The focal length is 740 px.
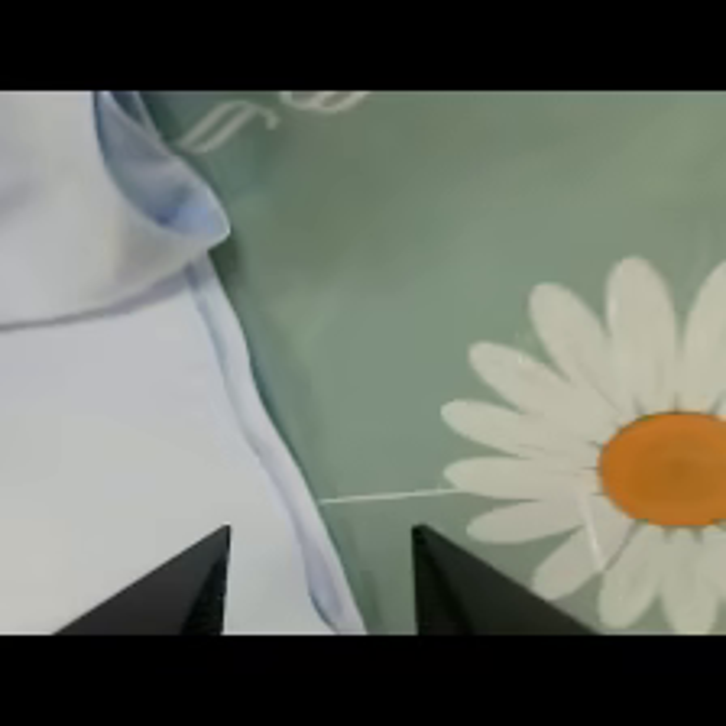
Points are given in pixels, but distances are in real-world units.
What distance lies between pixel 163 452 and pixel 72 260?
72 mm

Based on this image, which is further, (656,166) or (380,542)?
(380,542)

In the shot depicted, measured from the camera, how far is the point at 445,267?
0.192 m

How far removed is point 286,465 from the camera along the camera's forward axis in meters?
0.245

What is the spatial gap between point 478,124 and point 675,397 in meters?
0.087

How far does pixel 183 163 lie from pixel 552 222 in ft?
0.313

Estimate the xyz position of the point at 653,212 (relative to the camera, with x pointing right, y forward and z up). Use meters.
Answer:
(0.077, 0.171, 0.044)

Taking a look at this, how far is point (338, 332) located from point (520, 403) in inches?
2.16

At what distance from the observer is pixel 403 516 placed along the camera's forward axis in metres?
0.244

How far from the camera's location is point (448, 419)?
218mm

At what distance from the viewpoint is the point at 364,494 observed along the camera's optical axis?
0.244m

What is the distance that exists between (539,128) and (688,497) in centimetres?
11.0

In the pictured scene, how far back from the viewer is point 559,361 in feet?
0.650

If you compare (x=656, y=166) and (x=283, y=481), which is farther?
(x=283, y=481)

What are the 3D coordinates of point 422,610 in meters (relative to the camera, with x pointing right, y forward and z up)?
(0.027, 0.183, -0.051)

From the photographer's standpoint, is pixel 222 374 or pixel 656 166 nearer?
pixel 656 166

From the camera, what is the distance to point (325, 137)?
18.2 cm

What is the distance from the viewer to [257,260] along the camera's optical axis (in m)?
0.206

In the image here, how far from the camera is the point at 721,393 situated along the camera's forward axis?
0.190 meters

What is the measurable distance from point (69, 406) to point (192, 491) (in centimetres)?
5.2

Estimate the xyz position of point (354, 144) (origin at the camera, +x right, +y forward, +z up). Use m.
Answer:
(0.010, 0.181, 0.063)
